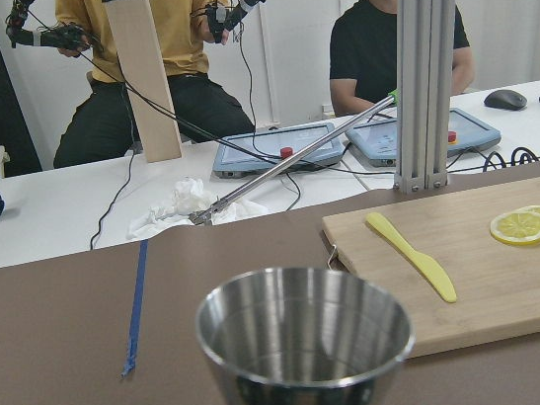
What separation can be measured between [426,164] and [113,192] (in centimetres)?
72.3

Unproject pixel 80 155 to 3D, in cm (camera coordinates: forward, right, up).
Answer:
(131.6, -54.8, 13.6)

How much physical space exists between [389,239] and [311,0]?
213.5 centimetres

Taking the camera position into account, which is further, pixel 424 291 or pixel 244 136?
pixel 244 136

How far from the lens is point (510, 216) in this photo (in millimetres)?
525

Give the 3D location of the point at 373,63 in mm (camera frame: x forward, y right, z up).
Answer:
(1644, 367, 492)

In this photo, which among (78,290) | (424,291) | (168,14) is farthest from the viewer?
(168,14)

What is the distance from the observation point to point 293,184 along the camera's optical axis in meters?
0.978

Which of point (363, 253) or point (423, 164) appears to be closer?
point (363, 253)

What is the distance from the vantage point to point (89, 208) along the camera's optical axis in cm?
100.1

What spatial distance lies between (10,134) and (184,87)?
1170 millimetres

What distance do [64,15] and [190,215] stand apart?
39.99 inches

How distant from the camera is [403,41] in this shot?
0.562 m

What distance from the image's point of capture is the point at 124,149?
4.612ft

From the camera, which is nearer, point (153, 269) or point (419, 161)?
point (153, 269)

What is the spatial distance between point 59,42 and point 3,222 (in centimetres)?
58.9

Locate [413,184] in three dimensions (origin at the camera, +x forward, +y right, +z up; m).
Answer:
(0.638, 0.197, 0.025)

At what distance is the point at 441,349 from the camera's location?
39.0 cm

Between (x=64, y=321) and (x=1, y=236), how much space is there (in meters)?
0.547

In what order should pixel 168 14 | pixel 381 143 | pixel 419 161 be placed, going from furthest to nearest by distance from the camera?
pixel 168 14 > pixel 381 143 > pixel 419 161

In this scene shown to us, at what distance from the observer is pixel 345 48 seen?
164.5 cm

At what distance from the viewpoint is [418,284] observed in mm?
450

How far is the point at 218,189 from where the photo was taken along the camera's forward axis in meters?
1.005
